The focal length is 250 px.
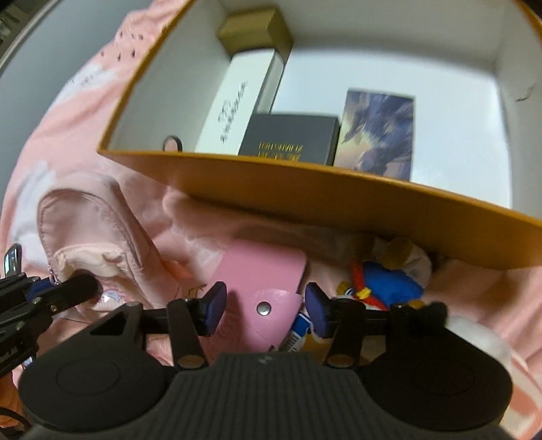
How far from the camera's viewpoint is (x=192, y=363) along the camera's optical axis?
2.16 inches

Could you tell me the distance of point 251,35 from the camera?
196 mm

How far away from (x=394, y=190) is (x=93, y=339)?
10.3 cm

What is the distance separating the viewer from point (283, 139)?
190 mm

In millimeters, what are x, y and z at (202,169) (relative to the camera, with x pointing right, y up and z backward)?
(-33, 30, -123)

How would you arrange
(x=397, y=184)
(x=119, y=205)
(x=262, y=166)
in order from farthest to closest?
(x=119, y=205) > (x=262, y=166) > (x=397, y=184)

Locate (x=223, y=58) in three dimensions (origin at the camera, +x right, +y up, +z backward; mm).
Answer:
(-48, 188, -232)

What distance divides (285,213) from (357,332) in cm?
11.6

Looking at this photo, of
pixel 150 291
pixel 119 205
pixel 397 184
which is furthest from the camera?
pixel 150 291

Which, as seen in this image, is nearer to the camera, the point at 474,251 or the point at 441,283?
the point at 474,251

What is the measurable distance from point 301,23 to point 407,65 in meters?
0.118

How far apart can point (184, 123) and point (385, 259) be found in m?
0.201

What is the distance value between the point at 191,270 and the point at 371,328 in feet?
0.584

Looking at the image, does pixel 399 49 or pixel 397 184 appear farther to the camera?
pixel 399 49

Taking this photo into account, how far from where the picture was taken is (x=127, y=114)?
0.512 feet

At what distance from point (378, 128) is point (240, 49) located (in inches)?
6.52

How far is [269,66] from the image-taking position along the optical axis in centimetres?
21.0

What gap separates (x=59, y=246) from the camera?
0.409 ft

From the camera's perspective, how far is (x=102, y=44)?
862mm

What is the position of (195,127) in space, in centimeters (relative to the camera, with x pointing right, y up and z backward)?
(-6.9, 9.7, -22.6)

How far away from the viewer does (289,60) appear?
230 mm

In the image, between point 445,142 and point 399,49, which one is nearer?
point 445,142

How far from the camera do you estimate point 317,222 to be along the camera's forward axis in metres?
0.175
